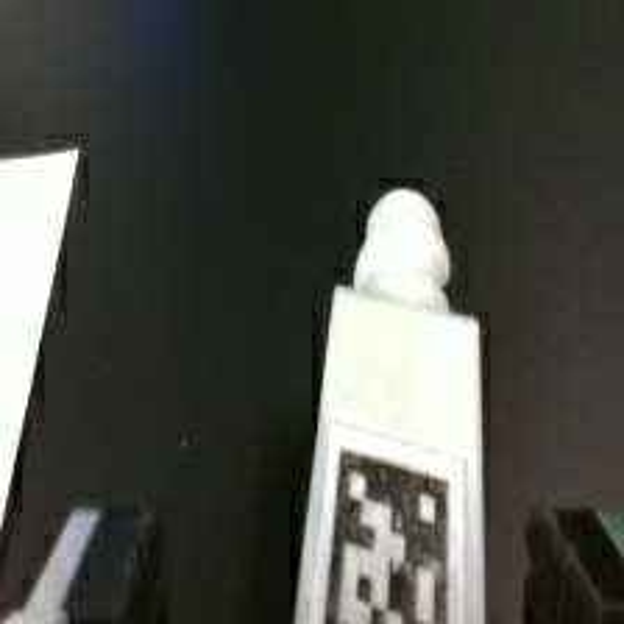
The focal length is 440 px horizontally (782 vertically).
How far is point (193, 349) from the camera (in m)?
0.13
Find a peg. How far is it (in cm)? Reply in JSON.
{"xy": [408, 246], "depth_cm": 10.6}
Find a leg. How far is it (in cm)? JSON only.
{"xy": [399, 419], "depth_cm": 8.5}
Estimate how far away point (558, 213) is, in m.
0.15
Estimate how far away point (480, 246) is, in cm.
14.2
